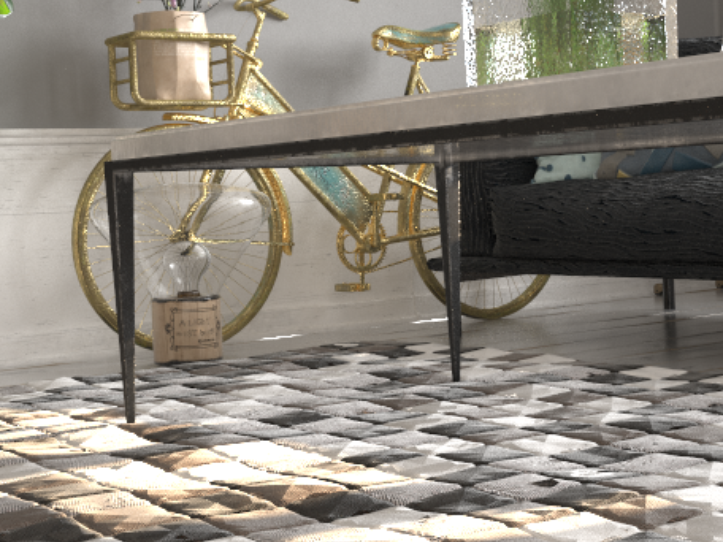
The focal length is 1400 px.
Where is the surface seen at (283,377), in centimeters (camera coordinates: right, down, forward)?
(-16, 22, 294)

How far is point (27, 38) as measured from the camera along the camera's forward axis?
361 cm

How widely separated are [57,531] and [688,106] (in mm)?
866

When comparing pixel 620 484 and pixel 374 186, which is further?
pixel 374 186

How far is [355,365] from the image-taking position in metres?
3.10

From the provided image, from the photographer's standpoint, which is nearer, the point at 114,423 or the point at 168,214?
the point at 114,423

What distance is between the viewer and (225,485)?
1856mm

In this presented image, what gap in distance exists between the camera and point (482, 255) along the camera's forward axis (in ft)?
11.9

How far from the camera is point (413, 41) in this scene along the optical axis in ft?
13.1

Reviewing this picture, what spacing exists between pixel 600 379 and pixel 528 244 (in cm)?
76

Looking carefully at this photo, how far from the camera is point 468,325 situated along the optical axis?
160 inches

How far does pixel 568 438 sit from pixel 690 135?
48 cm

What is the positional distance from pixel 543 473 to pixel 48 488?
2.13ft

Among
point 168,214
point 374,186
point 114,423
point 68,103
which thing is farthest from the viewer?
point 374,186

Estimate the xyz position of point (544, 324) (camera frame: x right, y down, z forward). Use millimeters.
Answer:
(521, 150, 3975)

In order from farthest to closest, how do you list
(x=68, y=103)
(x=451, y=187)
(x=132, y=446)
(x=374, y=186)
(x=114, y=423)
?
(x=374, y=186) > (x=68, y=103) > (x=451, y=187) > (x=114, y=423) > (x=132, y=446)

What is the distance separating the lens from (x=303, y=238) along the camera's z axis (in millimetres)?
4073

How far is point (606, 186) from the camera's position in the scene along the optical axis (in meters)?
3.30

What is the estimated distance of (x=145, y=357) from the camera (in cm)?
364

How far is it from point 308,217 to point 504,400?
5.57ft

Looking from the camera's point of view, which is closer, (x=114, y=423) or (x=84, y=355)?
(x=114, y=423)

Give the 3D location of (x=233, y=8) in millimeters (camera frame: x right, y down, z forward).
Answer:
(-349, -720, 3844)

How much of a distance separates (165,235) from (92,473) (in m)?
1.29
